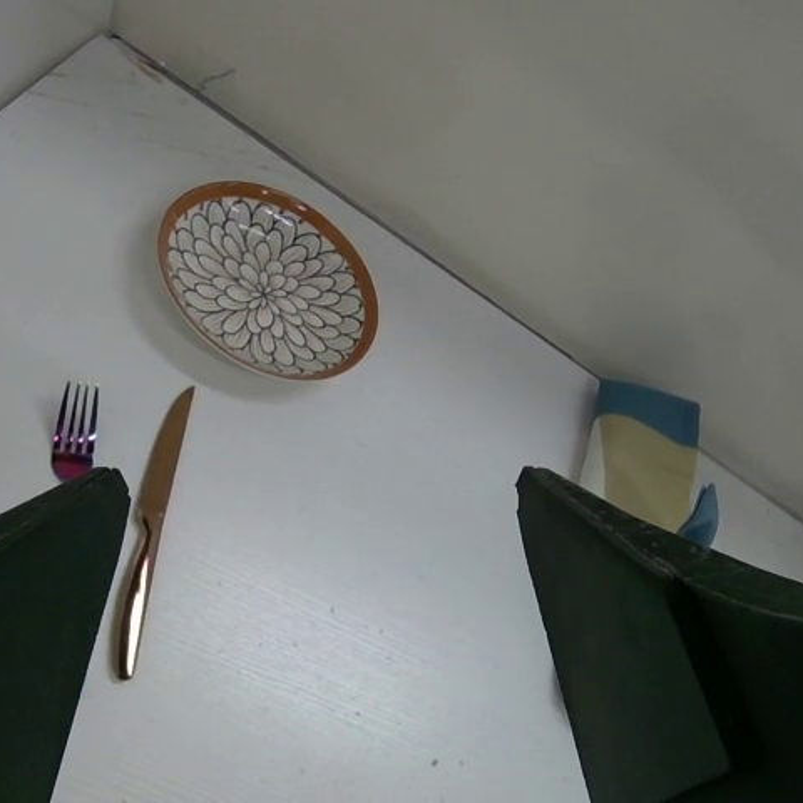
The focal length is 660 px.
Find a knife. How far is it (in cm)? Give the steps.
Pixel: (158, 484)
Opposite edges: (117, 673), (176, 398)
Apparent size = √((176 − 117)² + (673 − 398)²) = 281 px
Real size ≈ 19.6 cm
Distance = focal length × real size / apparent size = 660 × 19.6 / 281 = 46.0 cm
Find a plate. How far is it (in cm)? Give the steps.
Pixel: (265, 276)
Opposite edges: (179, 199), (357, 362)
Apparent size = √((357 − 179)² + (362 − 199)²) = 241 px
Real size ≈ 20.2 cm
Distance = focal length × real size / apparent size = 660 × 20.2 / 241 = 55.3 cm
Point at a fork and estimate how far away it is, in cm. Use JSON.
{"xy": [76, 427], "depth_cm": 44.7}
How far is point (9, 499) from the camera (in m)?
0.41
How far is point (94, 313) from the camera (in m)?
0.50
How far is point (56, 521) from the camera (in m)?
0.11
